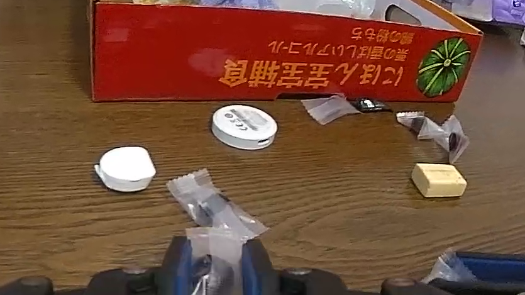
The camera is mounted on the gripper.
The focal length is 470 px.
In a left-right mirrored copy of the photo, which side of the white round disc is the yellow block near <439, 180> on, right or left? left
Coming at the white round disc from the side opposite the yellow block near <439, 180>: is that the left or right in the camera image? left
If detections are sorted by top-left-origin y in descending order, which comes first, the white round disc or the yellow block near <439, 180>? the yellow block
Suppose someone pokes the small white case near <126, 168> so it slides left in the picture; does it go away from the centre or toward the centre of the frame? away from the centre
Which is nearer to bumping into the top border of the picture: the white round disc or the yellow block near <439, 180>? the white round disc
